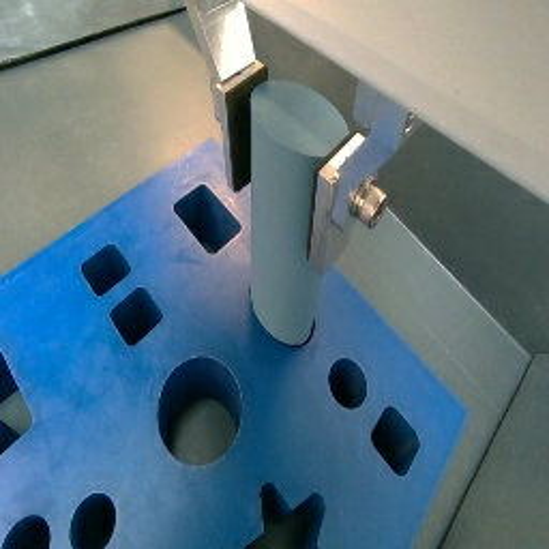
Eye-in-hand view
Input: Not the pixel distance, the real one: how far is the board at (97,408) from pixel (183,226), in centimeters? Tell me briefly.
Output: Pixel (183,226) lies at a distance from the board at (97,408) of about 9.8 centimeters.
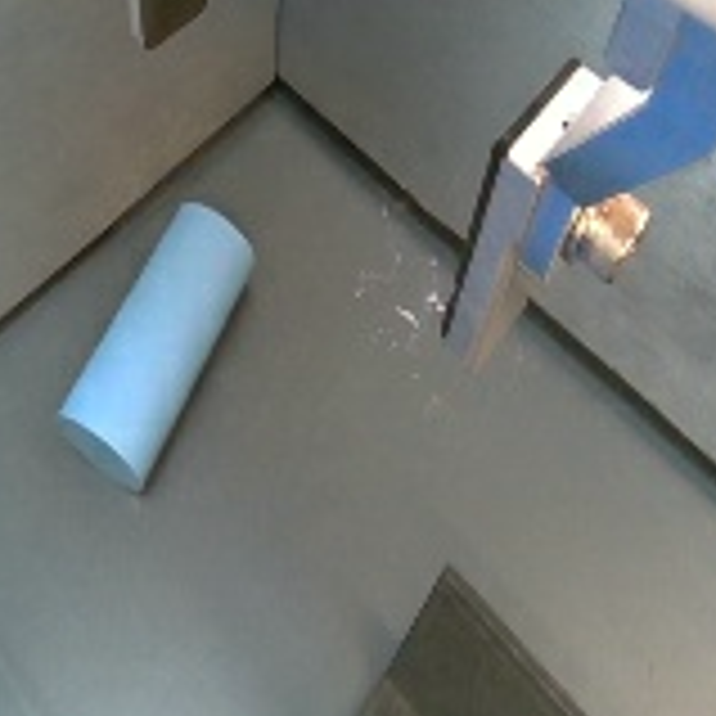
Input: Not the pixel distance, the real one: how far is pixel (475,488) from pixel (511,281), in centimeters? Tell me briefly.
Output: Pixel (511,281) lies at a distance from pixel (475,488) of about 19.5 centimeters.
